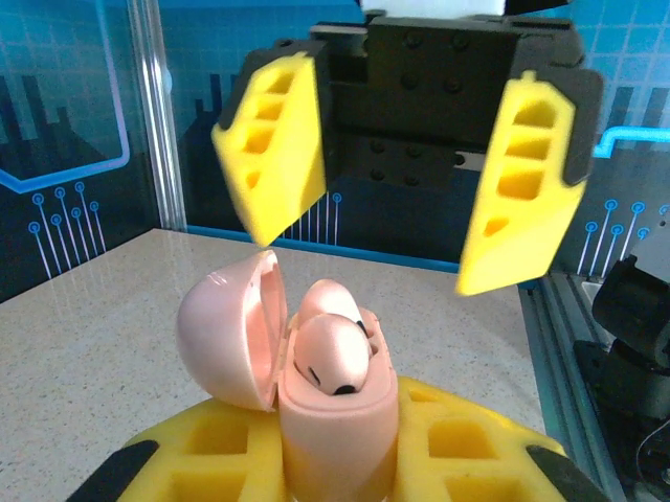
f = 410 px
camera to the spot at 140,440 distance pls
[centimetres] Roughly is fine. around 6 centimetres
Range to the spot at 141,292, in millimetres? around 606 millimetres
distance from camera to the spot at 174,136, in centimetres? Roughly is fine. around 81 centimetres
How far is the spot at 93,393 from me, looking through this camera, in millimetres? around 416 millimetres
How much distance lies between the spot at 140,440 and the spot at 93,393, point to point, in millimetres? around 431 millimetres
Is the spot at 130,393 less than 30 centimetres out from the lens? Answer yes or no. no
